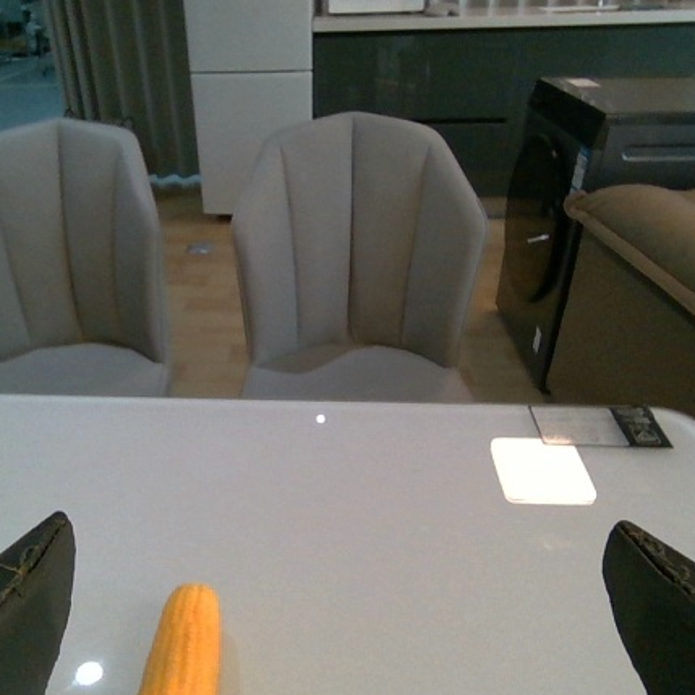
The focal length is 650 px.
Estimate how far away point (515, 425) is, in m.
0.705
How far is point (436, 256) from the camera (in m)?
1.163
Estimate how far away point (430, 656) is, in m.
0.467
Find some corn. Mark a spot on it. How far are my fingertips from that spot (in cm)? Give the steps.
Where the fingertips would meet: pixel (336, 541), depth ≈ 10.0 cm
Corn: pixel (175, 681), depth ≈ 38.8 cm
Forward = object depth − fingertip depth = 38.8 − 10.0 = 28.8 cm
Right of the fingertips ≈ -7.4 cm
Down from the fingertips ≈ 15.0 cm
Straight-line distance = √(forward² + right² + down²) = √(28.8² + (-7.4)² + 15.0²) = 33.3 cm
